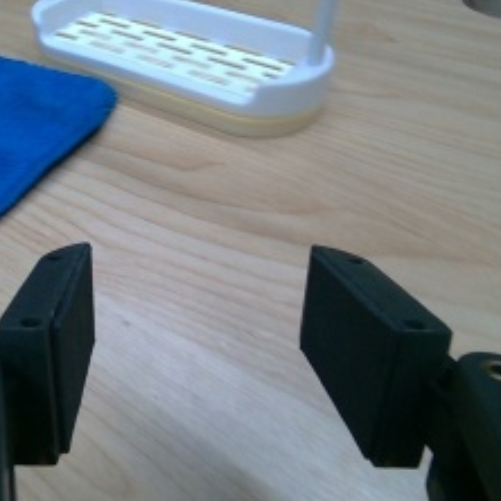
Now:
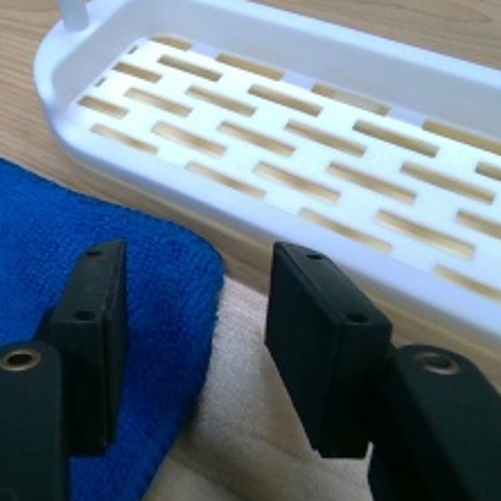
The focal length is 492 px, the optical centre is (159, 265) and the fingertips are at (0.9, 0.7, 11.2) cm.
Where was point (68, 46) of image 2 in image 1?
[50, 3]
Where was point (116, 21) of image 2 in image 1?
out of view
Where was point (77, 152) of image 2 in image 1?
[49, 48]
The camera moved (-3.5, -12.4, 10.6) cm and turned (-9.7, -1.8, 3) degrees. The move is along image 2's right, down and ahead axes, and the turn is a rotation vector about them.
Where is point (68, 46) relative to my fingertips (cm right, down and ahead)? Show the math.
Match in image 1: (50, 3)
Lens distortion: small
With the camera's turn undone = (50, 3) rotated by (9.7, 1.8, -3) degrees = (37, -106)
Shift in y = -106 − 46 = -152 px
Pixels from centre = -106 − 265 = -371 px
Depth = (focal length × move down − pixels from centre × move ahead) ÷ shift = (492 × (-12.4) − (-371) × 10.6) ÷ (-152) = (-6100.8 − (-3932.6)) ÷ (-152) = -2168.2 ÷ (-152) = 14.3 cm
Right of the camera = (x − centre x) × depth ÷ focal length = (68 − 159) × 14.3 ÷ 492 = -2.6 cm
Down from the camera = (y − centre y) × depth ÷ focal length = (46 − 265) × 14.3 ÷ 492 = -6.4 cm
From the fingertips = (right, down, depth) − fingertips = (-2.6, -6.4, 14.3) − (0.9, 0.7, 11.2) = (-3.5, -7.1, 3.1) cm
Between the fingers? no
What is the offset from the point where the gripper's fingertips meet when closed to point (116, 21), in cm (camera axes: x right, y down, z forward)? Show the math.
Match in image 1: out of view, so can't triangulate
Depth ≈ 14.7 cm
Right of the camera = (x − centre x) × depth ÷ focal length = (116 − 159) × 14.7 ÷ 492 = -1.3 cm
Down from the camera = (y − centre y) × depth ÷ focal length = (21 − 265) × 14.7 ÷ 492 = -7.3 cm
From the fingertips = (right, down, depth) − fingertips = (-1.3, -7.3, 14.7) − (0.9, 0.7, 11.2) = (-2.2, -8.0, 3.5) cm
Between the fingers? no
